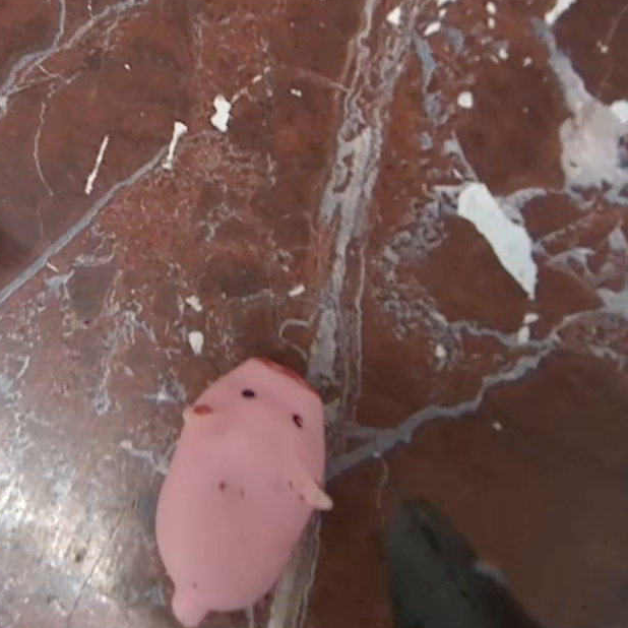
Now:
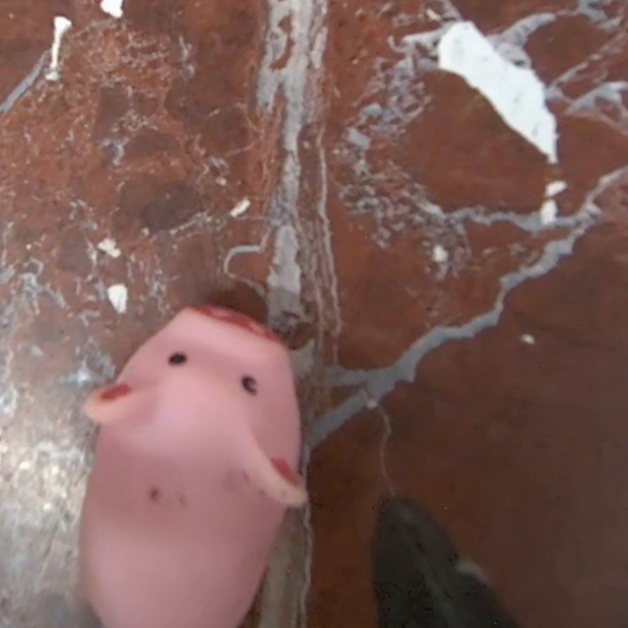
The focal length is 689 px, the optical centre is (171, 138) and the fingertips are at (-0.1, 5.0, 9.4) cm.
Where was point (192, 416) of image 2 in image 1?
[256, 435]
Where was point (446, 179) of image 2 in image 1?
[452, 297]
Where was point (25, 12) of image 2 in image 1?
[153, 114]
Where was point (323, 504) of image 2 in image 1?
[330, 523]
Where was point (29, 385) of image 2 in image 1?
[120, 396]
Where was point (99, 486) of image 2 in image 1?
[177, 475]
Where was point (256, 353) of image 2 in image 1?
[303, 399]
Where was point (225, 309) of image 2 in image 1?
[279, 364]
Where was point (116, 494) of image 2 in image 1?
[193, 482]
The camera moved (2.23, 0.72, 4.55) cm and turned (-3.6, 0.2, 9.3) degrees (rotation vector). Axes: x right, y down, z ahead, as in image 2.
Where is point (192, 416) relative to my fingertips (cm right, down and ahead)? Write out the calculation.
Match in image 1: (256, 435)
Lens distortion: small
Corrected for the turn = (256, 435) rotated by (3.6, -0.2, -9.3) degrees = (294, 368)
Disparity in x = 294 − 192 = 102 px
Pixels from centre = 294 − 171 = 123 px
Depth = (focal length × move right − pixels from centre × move ahead) ÷ disparity = (689 × 2.23 − 123 × 4.55) ÷ 102 = (1536.47 − 559.65) ÷ 102 = 976.82 ÷ 102 = 9.6 cm
Right of the camera ≈ 0.3 cm
Down from the camera ≈ 3.6 cm
From the fingertips = (right, down, depth) − fingertips = (0.3, 3.6, 9.6) − (-0.1, 5.0, 9.4) = (0.4, -1.4, 0.2) cm
Between the fingers? maybe
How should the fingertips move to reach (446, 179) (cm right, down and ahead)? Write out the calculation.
Match in image 1: (452, 297)
Lens distortion: small, but non-square pixels can throw off triangulation
Depth ≈ 12.3 cm
Right of the camera = (x − centre x) × depth ÷ focal length = (446 − 171) × 12.3 ÷ 689 = 4.9 cm
Down from the camera = (y − centre y) × depth ÷ focal length = (179 − 138) × 12.3 ÷ 689 = 0.7 cm
From the fingertips = (right, down, depth) − fingertips = (4.9, 0.7, 12.3) − (-0.1, 5.0, 9.4) = (5.0, -4.3, 2.9) cm
Between the fingers? no
